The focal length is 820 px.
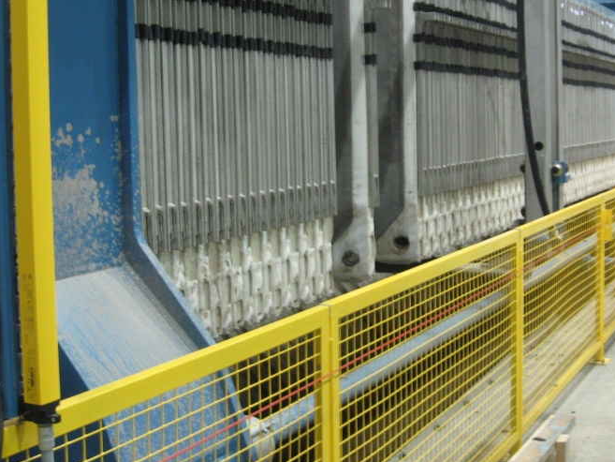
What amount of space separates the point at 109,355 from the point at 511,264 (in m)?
1.78

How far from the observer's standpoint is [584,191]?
744cm

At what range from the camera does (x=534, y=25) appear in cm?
480

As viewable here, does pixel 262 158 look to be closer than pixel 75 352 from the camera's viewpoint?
No

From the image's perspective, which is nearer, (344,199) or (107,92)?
(107,92)

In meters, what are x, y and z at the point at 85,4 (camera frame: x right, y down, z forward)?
(-0.63, -0.65, 2.35)

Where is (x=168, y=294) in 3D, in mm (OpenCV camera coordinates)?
(-420, 191, 2519)

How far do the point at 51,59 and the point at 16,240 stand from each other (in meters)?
0.91

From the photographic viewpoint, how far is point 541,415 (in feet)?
13.4

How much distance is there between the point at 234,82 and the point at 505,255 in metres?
1.31

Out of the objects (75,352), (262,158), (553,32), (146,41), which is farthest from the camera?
(553,32)

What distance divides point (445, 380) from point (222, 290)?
4.86 ft

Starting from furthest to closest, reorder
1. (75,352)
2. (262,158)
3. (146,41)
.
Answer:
(262,158), (146,41), (75,352)

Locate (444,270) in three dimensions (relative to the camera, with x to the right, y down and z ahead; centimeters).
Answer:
(46, 13, 273)

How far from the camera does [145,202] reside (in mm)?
2615

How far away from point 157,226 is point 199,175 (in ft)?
0.89

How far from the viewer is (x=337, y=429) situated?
2.22 meters

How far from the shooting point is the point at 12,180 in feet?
4.98

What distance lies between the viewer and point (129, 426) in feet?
7.30

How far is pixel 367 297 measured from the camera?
233 centimetres

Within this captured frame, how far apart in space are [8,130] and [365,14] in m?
2.42

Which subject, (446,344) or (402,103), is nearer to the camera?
(446,344)

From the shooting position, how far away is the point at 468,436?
3174 millimetres
